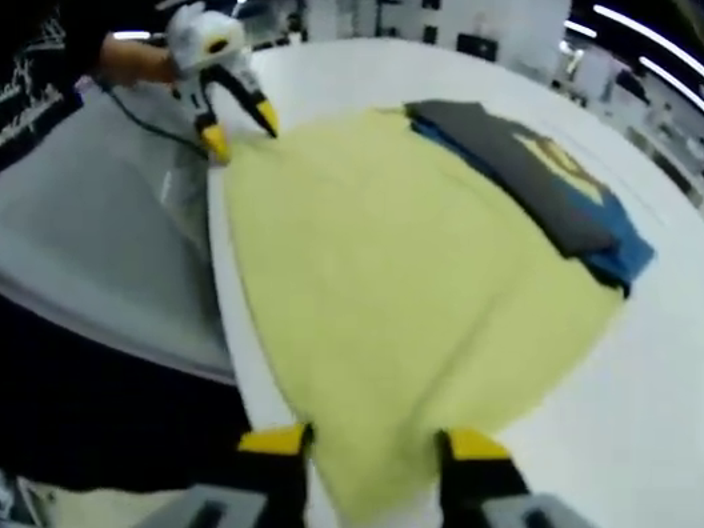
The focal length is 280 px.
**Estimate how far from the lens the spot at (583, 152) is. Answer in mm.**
335 millimeters

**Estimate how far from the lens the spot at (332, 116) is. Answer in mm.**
334 millimeters

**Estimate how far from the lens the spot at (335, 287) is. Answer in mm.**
161 millimeters

